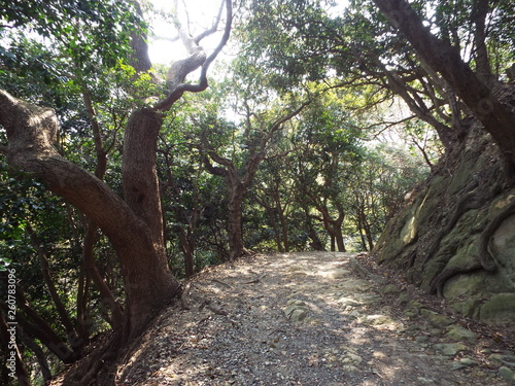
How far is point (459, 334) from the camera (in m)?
3.057
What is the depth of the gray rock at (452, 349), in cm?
289.6
